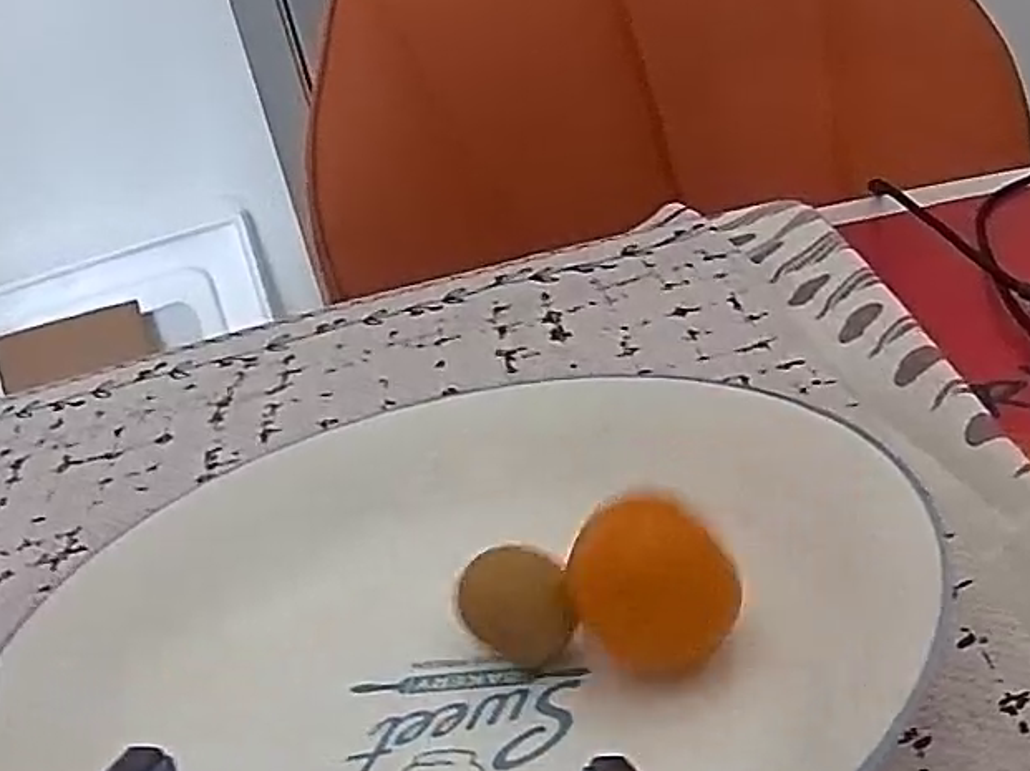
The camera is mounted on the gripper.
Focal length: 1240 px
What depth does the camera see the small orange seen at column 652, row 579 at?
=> 24.5 cm
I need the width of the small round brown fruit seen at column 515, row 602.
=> 2.8 cm
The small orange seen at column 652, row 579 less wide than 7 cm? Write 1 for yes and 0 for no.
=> 1
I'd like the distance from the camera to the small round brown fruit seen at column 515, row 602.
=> 26.6 cm
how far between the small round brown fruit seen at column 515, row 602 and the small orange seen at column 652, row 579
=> 3.3 cm
